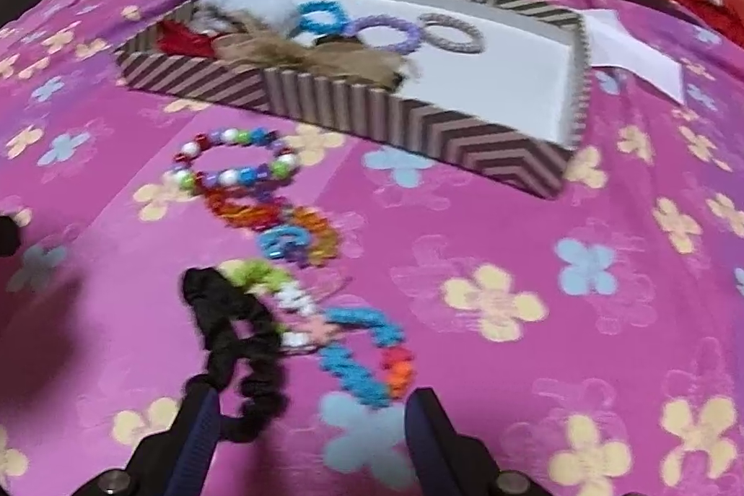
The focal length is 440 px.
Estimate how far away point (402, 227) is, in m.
0.212
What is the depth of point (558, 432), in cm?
14.8
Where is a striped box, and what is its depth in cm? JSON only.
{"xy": [486, 148], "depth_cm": 20.8}
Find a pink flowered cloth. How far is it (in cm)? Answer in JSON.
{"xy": [686, 331], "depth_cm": 15.5}
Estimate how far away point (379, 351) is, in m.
0.177
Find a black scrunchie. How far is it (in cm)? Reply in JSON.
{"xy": [213, 298], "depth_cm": 18.0}
